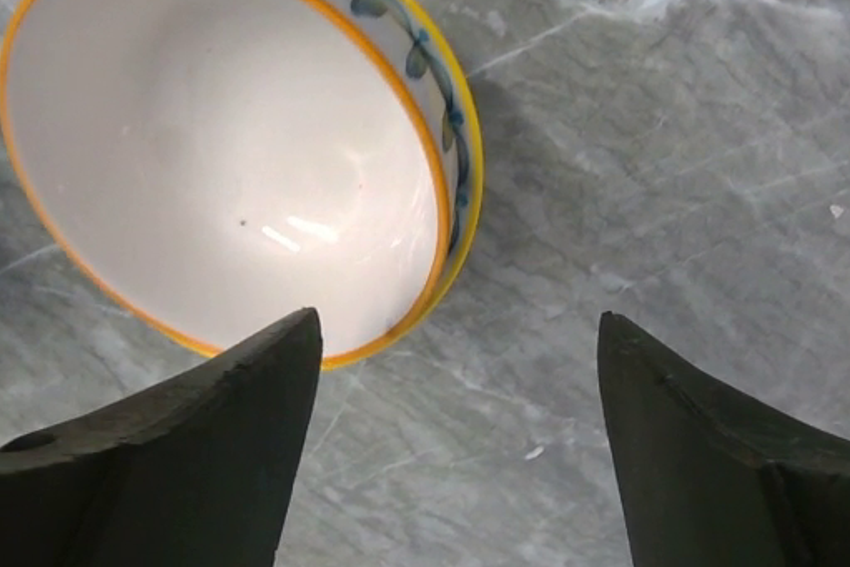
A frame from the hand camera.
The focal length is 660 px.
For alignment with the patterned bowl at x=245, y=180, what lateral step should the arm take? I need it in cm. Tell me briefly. Probably 7.0 centimetres to the left.
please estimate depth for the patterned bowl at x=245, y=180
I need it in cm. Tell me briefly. Around 20.9 centimetres.
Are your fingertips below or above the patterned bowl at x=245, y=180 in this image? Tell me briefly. In the image, the fingertips are below the patterned bowl at x=245, y=180.
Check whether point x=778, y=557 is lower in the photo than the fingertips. Yes.
